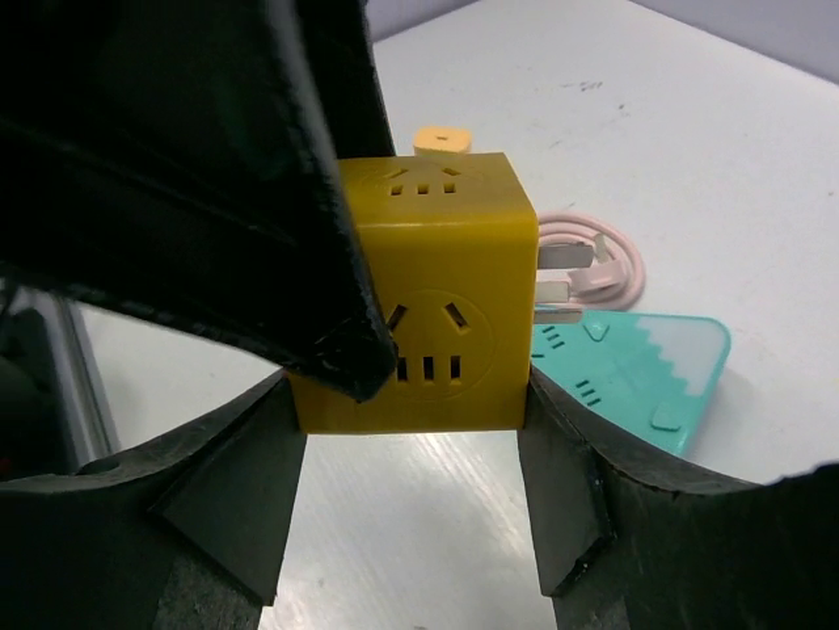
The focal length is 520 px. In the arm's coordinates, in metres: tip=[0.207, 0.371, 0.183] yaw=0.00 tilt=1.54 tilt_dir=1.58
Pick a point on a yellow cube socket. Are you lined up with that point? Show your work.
Yellow cube socket: at (447, 226)
Spot straight below the gripper: (412, 376)
Gap right in the image ≈ 0.015 m
Gap up in the image ≈ 0.003 m
Image right, in the arm's axes = (cos(yaw), sin(yaw)) = (cos(0.00), sin(0.00)) = (1.000, 0.000)
Image up, in the arm's axes = (-sin(yaw), cos(yaw)) = (0.000, 1.000)
Move = gap right * image right + gap up * image up = 0.015 * (1.000, 0.000) + 0.003 * (0.000, 1.000) = (0.015, 0.003) m
Target = tip + move = (0.207, 0.371) + (0.015, 0.003) = (0.222, 0.374) m
Distance to move = sqrt(0.015^2 + 0.003^2) = 0.015 m
Lined up (within 0.02 m)? 0.015 < 0.02, so yes
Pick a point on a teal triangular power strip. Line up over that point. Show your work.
Teal triangular power strip: at (645, 370)
Spot straight below the gripper: (412, 376)
Gap right in the image ≈ 0.113 m
Gap up in the image ≈ 0.077 m
Image right, in the arm's axes = (cos(yaw), sin(yaw)) = (cos(0.00), sin(0.00)) = (1.000, 0.000)
Image up, in the arm's axes = (-sin(yaw), cos(yaw)) = (0.000, 1.000)
Move = gap right * image right + gap up * image up = 0.113 * (1.000, 0.000) + 0.077 * (0.000, 1.000) = (0.113, 0.077) m
Target = tip + move = (0.207, 0.371) + (0.113, 0.077) = (0.320, 0.448) m
Distance to move = sqrt(0.113^2 + 0.077^2) = 0.137 m
Lined up to begin with (within 0.02 m)? 0.137 >= 0.02, so no
